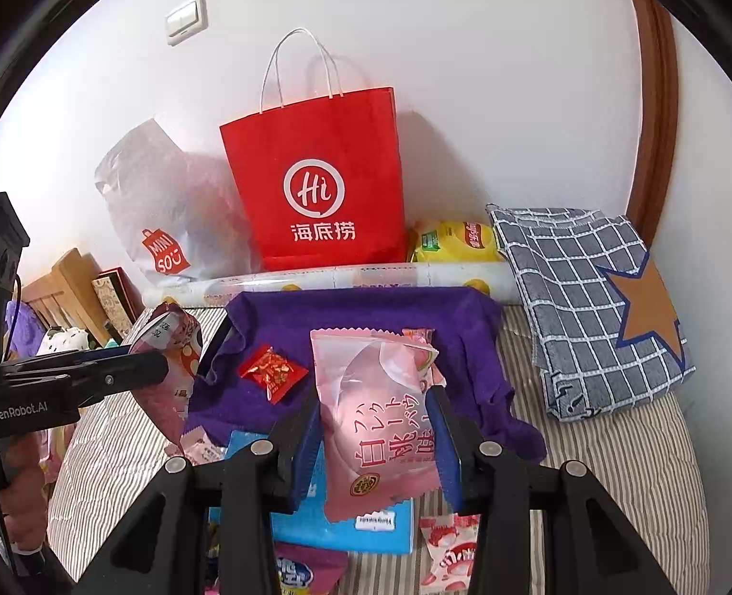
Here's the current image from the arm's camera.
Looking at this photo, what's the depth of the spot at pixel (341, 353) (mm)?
The depth is 105mm.

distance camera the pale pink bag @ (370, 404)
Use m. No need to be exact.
About 0.09m.

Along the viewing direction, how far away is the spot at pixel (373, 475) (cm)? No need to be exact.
9cm or so.

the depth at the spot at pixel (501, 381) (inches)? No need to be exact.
Around 10in.

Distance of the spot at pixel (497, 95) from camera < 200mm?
No.

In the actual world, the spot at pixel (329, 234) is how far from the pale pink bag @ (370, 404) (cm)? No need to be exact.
It comes to 34cm.

